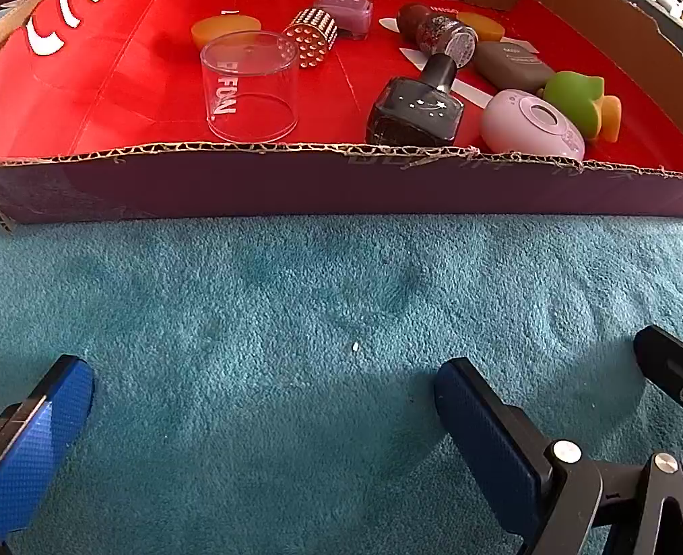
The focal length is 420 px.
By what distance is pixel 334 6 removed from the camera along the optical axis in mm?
220

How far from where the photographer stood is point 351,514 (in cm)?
9.8

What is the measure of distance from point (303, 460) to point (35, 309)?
0.100 m

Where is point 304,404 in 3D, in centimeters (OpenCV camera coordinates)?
(-0.9, 3.6, 11.3)

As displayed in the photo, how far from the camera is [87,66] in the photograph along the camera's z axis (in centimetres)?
15.1

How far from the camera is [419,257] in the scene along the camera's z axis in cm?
14.8

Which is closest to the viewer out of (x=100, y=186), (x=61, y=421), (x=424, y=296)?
(x=61, y=421)

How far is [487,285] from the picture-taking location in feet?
0.478

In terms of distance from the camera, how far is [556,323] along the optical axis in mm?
141

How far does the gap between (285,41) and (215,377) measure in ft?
0.442

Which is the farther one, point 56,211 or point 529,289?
point 529,289

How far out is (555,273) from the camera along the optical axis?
154 mm

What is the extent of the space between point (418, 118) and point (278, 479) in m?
0.136

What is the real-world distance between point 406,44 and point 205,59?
0.513ft

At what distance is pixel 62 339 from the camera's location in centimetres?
10.9

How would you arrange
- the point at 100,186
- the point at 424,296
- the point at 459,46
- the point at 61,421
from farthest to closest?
the point at 459,46 → the point at 424,296 → the point at 100,186 → the point at 61,421

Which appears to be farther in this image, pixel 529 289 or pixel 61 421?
pixel 529 289

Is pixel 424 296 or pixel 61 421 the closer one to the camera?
pixel 61 421

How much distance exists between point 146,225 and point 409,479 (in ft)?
0.399

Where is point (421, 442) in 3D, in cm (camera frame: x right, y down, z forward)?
(2.4, 4.7, 11.2)

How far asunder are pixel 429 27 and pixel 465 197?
141 millimetres

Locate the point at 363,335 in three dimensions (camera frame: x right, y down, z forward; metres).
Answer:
(0.007, 0.018, 0.128)

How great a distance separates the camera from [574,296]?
15.0 cm
